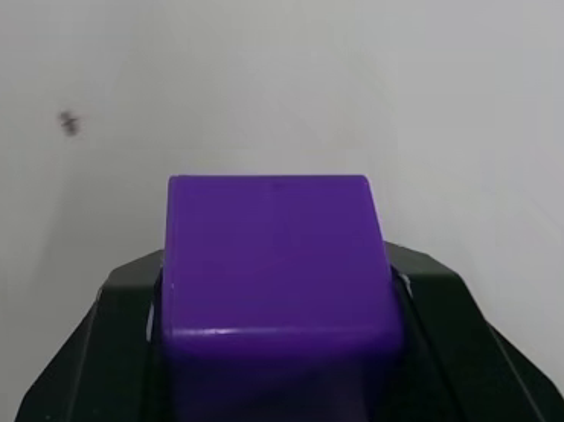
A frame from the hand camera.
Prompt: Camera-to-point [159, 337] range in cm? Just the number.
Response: 6.7

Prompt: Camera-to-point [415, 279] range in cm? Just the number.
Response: 7.5

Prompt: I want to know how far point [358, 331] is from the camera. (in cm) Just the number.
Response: 7.1

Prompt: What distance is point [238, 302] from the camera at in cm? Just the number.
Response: 7.1

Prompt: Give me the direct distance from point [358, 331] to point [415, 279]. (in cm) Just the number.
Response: 1.0

